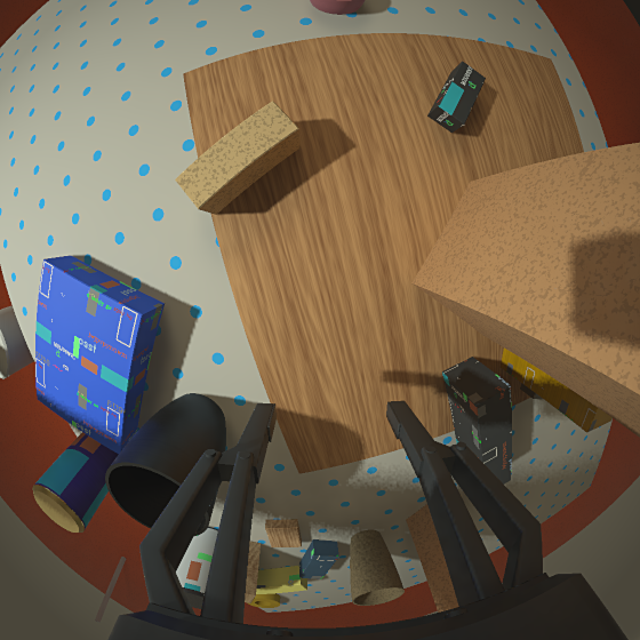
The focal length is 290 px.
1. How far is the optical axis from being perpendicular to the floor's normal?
75 deg
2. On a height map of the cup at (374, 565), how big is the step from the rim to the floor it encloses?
9.6 centimeters
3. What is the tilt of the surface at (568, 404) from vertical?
0 deg
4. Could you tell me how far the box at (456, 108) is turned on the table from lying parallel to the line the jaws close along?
62 deg
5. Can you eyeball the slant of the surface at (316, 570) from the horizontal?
0 deg
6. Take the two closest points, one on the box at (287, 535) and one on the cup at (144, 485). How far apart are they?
13.7 centimeters
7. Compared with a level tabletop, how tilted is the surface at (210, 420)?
81 deg
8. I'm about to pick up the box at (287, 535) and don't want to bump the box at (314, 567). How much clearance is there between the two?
1.6 centimeters
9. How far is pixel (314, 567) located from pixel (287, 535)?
8.3 centimeters
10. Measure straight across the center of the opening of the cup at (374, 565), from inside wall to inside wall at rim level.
6.1 centimeters
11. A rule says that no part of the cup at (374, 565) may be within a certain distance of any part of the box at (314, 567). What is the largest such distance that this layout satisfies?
1.5 centimeters
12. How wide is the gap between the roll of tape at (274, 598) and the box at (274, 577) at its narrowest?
7.0 centimeters
